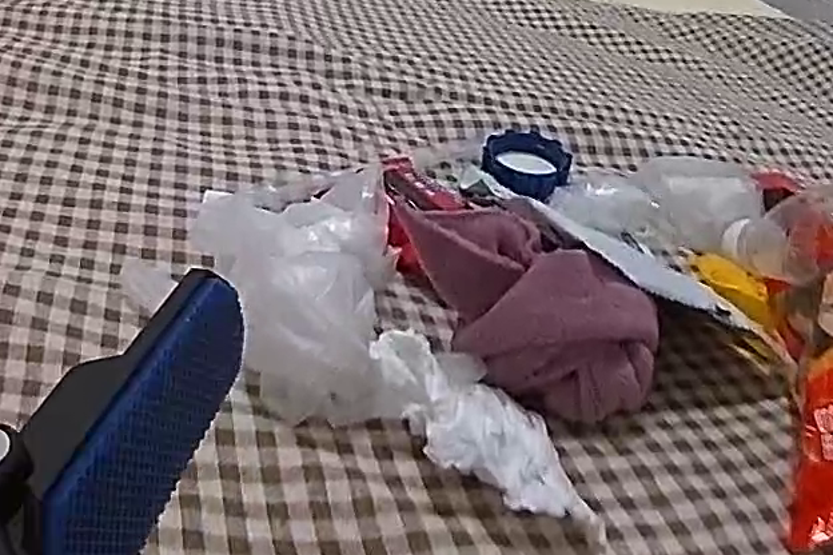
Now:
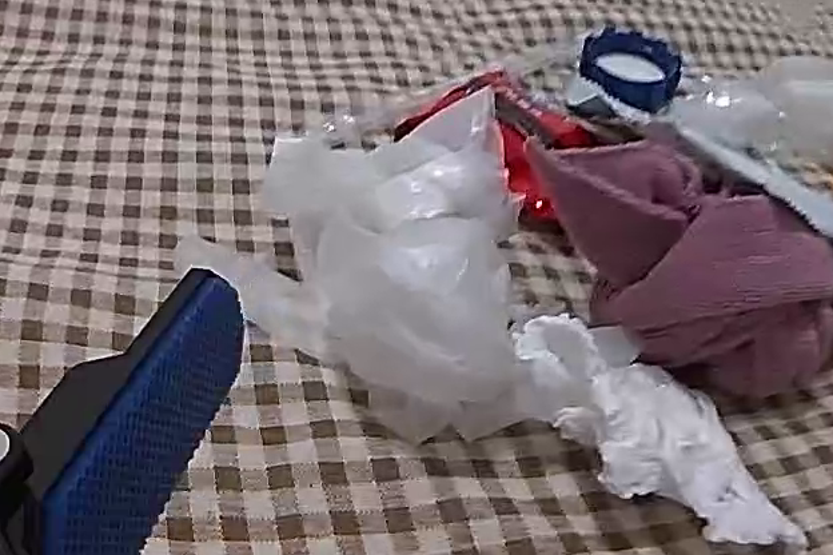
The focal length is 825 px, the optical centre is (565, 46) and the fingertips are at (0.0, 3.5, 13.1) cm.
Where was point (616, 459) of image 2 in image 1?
[438, 436]
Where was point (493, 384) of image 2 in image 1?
[352, 379]
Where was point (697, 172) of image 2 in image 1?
[537, 233]
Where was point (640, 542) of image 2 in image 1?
[462, 514]
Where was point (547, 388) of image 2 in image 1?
[395, 386]
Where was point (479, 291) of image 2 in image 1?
[346, 306]
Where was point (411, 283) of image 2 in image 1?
[290, 291]
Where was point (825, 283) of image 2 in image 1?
[642, 326]
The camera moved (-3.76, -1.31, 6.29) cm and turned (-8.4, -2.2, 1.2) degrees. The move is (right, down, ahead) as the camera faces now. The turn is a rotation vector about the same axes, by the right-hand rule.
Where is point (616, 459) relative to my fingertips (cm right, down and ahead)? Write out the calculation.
In image 1: (438, 436)
Lens distortion: noticeable, but triangulation still works here
With the camera's turn undone = (438, 436) rotated by (8.4, 2.2, -1.2) degrees = (483, 297)
Disparity in y = 297 - 459 = -162 px
Pixels from centre = 297 - 46 = 251 px
Depth = (focal length × move down - pixels from centre × move ahead) / disparity = (825 × (-1.31) - 251 × 6.29) / (-162) = (-1080.75 - 1578.79) / (-162) = -2659.54 / (-162) = 16.4 cm
Right of the camera ≈ 1.1 cm
Down from the camera ≈ 9.0 cm
From the fingertips = (right, down, depth) - fingertips = (1.1, 9.0, 16.4) - (0.0, 3.5, 13.1) = (1.1, 5.5, 3.3) cm
If I closed now, would that point be between the fingertips? no
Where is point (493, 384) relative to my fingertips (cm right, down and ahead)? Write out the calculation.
In image 1: (352, 379)
Lens distortion: too large to triangulate
Depth ≈ 18.4 cm
Right of the camera ≈ -1.7 cm
Down from the camera ≈ 8.1 cm
From the fingertips = (right, down, depth) - fingertips = (-1.7, 8.1, 18.4) - (0.0, 3.5, 13.1) = (-1.7, 4.6, 5.3) cm
If I closed now, would that point be between the fingertips? no
